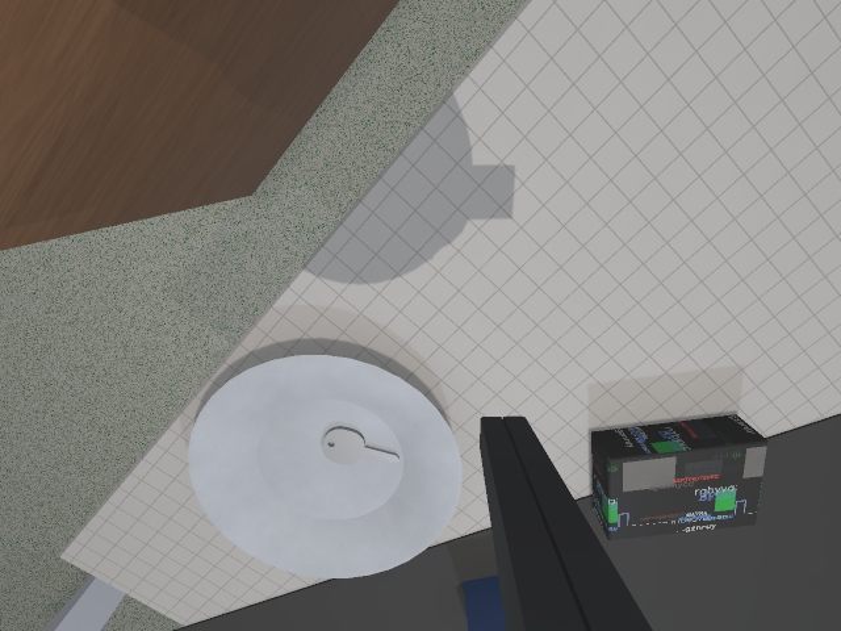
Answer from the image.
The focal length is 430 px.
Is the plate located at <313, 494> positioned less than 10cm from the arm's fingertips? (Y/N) N.
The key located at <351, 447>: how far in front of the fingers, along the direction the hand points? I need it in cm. Approx. 12.2cm.
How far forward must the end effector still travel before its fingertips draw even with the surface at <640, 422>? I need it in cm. Approx. 12.5cm.
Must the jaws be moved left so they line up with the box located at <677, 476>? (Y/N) N.
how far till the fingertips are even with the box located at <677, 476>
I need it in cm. Approx. 9.6cm.
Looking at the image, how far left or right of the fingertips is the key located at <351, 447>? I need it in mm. 60mm left.
